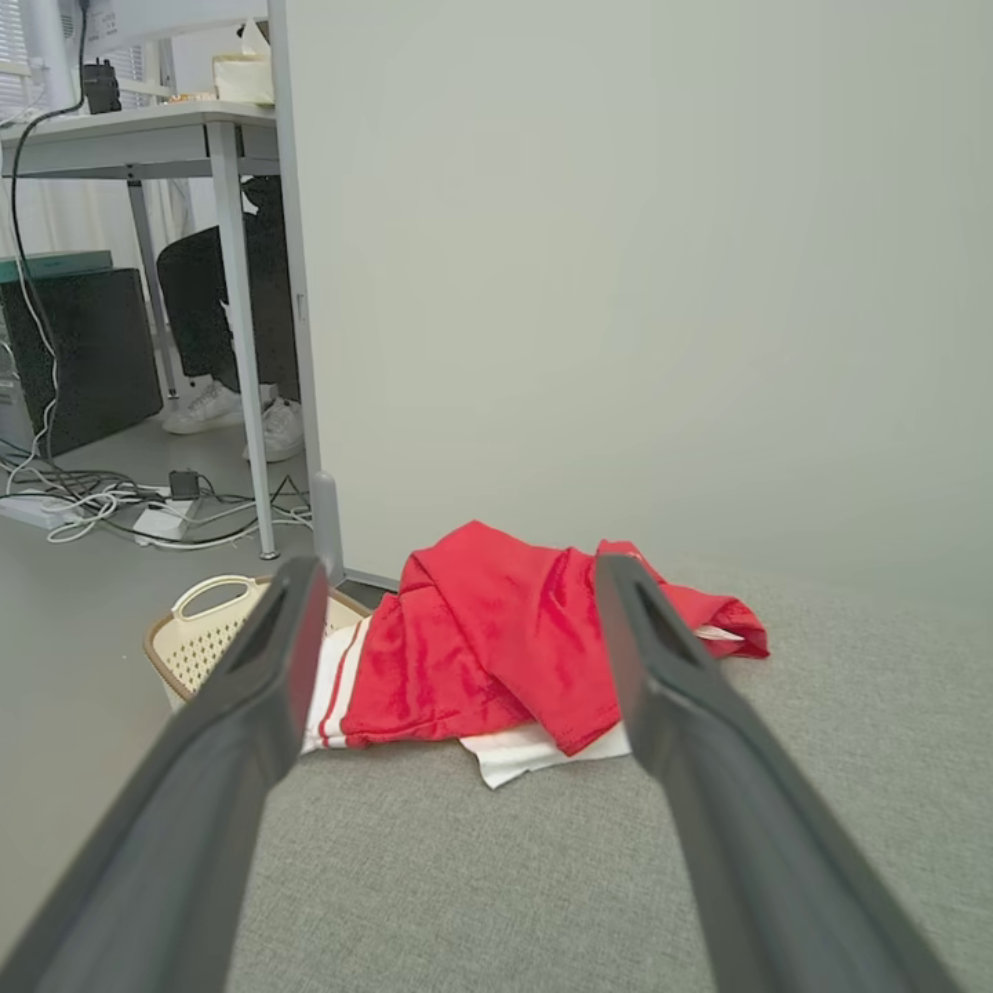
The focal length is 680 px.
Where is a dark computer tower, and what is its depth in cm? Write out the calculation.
Position in the image: (94, 308)
Edges: (43, 279), (76, 445)
Apparent size = sqrt((76 - 43)**2 + (445 - 279)**2) = 169 px
True size ~ 41.6 cm
Depth = focal length * true size / apparent size = 680 * 41.6 / 169 = 167.4 cm
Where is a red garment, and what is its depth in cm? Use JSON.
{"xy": [480, 659], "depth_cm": 35.5}
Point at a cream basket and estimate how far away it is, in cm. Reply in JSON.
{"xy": [192, 636], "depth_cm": 84.1}
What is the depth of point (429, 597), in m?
0.391
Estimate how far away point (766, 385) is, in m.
0.764
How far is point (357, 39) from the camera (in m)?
0.796
